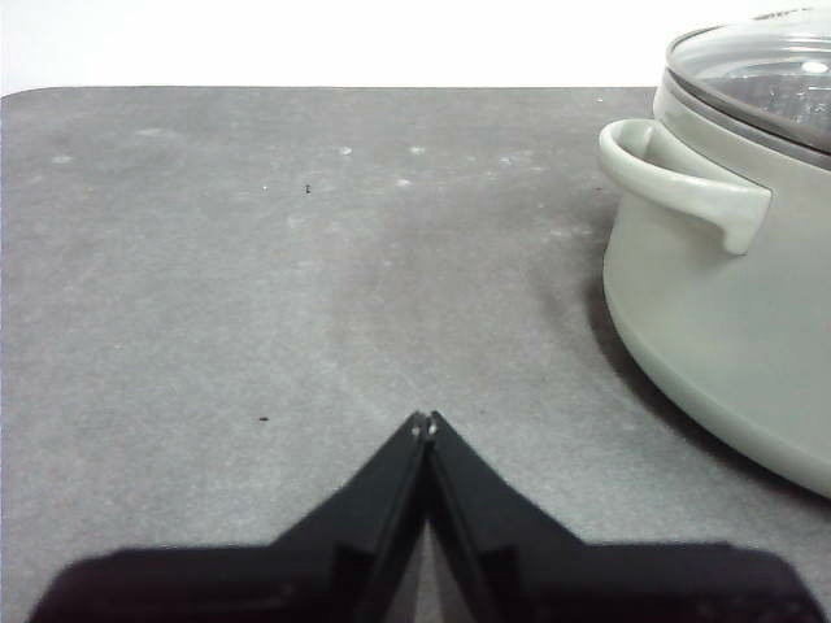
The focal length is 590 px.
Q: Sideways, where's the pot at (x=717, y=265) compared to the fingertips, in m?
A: 0.106 meters to the right
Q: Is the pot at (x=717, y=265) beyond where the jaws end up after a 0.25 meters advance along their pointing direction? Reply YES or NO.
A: NO
